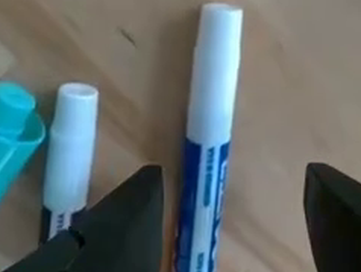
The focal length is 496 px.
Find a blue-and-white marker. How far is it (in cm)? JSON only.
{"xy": [204, 190], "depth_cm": 11.1}
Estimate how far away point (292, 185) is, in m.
0.122
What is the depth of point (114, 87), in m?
0.109
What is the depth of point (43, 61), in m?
0.105
